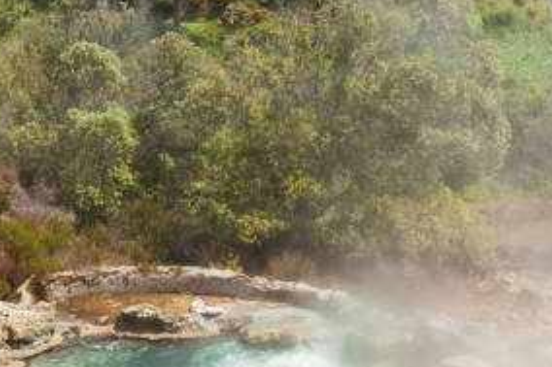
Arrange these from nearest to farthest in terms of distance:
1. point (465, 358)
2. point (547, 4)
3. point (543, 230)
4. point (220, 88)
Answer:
point (465, 358)
point (220, 88)
point (543, 230)
point (547, 4)

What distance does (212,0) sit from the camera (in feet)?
145

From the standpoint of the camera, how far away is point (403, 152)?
2026cm

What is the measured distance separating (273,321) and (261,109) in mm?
6787

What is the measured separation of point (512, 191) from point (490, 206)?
8.95ft

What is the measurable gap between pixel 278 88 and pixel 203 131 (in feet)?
8.73

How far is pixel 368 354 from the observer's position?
49.1 ft

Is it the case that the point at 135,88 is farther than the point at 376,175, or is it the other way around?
the point at 135,88

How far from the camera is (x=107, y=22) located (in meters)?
30.5

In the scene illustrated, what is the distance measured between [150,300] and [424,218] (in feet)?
25.8

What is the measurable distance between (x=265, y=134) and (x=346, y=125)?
2337 mm

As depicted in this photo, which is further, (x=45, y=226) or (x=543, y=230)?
(x=543, y=230)

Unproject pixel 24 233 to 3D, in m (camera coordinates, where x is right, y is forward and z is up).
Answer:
(-6.76, 18.24, -1.35)

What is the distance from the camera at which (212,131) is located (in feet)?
70.6

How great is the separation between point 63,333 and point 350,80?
10.7 m

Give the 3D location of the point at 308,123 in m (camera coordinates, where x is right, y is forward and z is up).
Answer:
(0.89, 20.59, 1.69)

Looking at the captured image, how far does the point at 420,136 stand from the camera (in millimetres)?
19942

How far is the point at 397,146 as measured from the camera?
795 inches

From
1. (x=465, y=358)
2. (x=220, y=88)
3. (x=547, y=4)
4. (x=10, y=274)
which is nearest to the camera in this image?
(x=465, y=358)

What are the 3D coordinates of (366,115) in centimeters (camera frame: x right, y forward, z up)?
(252, 2036, 186)

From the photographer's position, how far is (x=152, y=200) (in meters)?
21.6

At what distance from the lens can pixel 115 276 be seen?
18.6 m

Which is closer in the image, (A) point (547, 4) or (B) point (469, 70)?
(B) point (469, 70)
